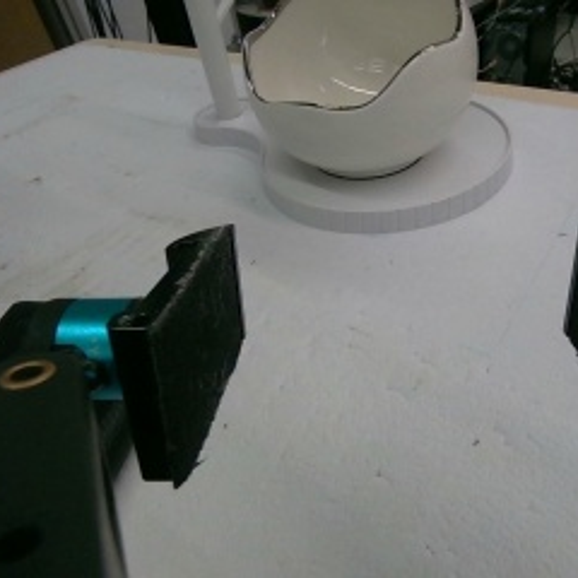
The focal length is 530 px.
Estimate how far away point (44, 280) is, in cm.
30.0
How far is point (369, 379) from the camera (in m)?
0.223
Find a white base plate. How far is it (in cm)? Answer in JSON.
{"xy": [403, 201], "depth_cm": 29.8}
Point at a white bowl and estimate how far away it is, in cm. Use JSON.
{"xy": [357, 66], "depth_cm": 34.5}
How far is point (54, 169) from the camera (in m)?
0.408
